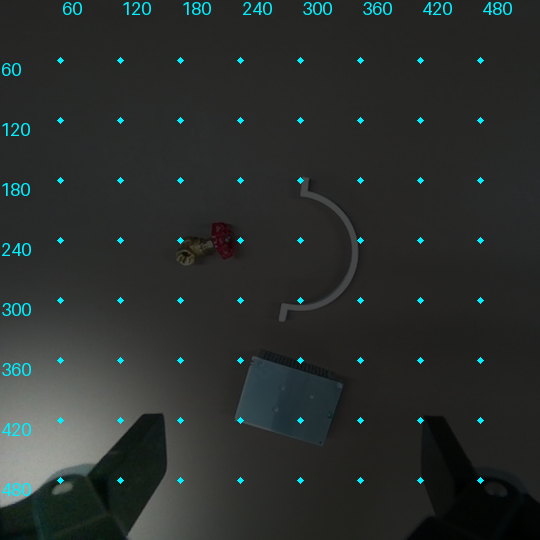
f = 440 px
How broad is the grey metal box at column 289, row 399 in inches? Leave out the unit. 5.2
